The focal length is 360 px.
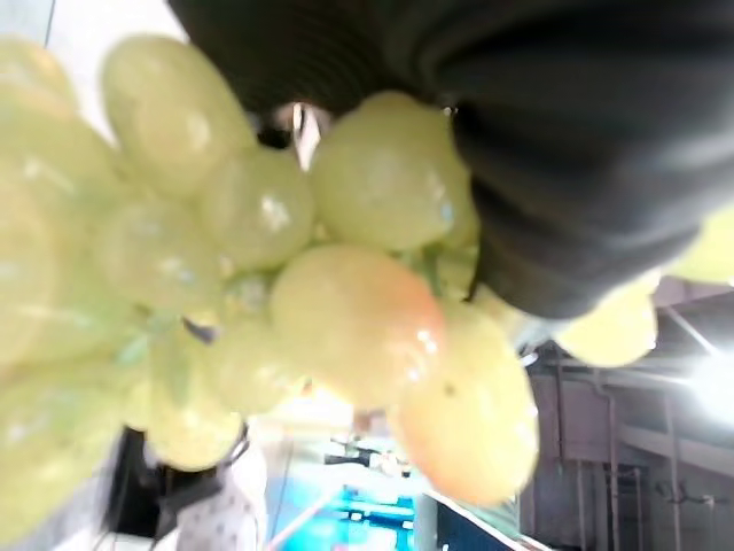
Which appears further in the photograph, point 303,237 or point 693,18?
point 303,237

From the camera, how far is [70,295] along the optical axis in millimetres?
71

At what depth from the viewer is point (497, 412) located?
0.238 ft

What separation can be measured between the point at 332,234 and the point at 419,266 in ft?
0.074

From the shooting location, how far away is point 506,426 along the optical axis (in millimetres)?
74

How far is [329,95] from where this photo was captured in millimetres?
71

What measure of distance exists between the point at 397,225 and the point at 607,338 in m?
0.076

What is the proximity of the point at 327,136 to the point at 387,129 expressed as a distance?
13 millimetres

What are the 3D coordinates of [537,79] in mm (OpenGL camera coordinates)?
(21, 29, -48)

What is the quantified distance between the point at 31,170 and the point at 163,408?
53 mm

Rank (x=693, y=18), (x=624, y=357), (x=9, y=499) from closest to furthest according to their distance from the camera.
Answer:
1. (x=693, y=18)
2. (x=9, y=499)
3. (x=624, y=357)

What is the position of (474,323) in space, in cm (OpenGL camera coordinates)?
(2.1, -0.5, -7.7)

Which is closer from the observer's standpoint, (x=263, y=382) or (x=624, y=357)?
(x=263, y=382)

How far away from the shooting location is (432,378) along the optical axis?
2.81 inches

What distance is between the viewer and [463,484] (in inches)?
3.03

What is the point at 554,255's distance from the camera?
2.43 inches

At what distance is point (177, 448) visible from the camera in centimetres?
8.6

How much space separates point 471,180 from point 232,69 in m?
0.051

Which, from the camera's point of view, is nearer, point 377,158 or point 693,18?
point 693,18

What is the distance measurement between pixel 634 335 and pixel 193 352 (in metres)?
0.124

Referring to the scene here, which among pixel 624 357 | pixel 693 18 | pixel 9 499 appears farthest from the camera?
pixel 624 357

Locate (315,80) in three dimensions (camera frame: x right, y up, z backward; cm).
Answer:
(-1.1, 4.1, -6.8)

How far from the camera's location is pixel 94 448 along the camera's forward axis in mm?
75
